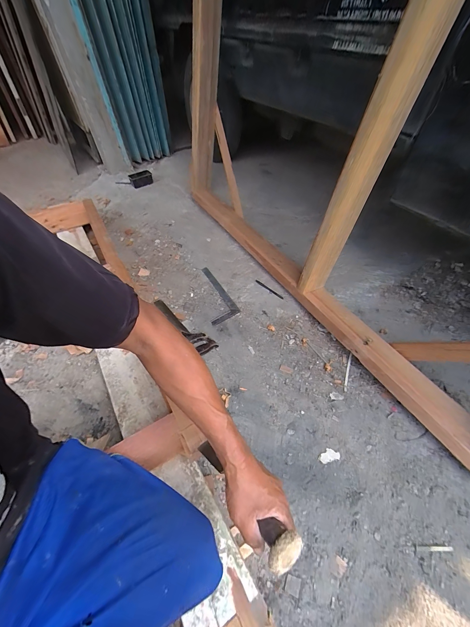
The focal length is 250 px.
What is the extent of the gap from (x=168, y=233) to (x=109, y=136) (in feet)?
2.42

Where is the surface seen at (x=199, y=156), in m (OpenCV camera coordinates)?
(-0.178, -0.793, 1.260)

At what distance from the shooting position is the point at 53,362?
0.80 metres

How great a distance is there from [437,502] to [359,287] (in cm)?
70.8

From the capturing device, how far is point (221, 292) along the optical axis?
1009 millimetres

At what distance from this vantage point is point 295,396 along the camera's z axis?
0.75 metres

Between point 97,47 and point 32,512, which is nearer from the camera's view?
point 32,512

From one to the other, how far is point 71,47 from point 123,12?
28.9 cm

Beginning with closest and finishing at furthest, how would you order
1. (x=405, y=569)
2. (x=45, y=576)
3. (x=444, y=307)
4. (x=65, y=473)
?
(x=45, y=576), (x=65, y=473), (x=405, y=569), (x=444, y=307)

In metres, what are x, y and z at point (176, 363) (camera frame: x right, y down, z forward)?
(-0.085, 0.071, 0.358)

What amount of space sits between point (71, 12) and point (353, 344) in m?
1.80

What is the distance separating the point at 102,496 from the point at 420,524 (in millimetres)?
657

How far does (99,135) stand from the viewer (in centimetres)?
145.1

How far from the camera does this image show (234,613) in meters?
0.41

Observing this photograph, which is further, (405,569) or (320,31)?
(320,31)

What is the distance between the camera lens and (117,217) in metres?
1.38

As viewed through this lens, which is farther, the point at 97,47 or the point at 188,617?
the point at 97,47

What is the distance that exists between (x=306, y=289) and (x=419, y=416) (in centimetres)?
48.5

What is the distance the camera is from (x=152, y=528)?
0.35 metres

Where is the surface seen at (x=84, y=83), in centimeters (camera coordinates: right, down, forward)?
(-75.9, -116.1, 126.0)

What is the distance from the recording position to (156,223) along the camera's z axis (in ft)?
4.34

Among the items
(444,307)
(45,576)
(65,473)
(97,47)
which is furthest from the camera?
(97,47)

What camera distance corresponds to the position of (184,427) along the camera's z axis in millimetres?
516
